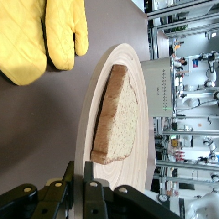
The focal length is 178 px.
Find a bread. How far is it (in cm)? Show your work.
Position in the image: (117, 123)
Edges: (109, 163), (127, 69)
Span in pixels = √((127 − 109)² + (163 − 69)²) = 96 px
Real span ≈ 11.0 cm
Depth = focal length × real span ÷ span in pixels = 178 × 11.0 ÷ 96 = 20.4 cm
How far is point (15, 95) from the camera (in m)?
0.238
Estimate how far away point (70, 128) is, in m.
0.353
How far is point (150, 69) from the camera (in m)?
0.714
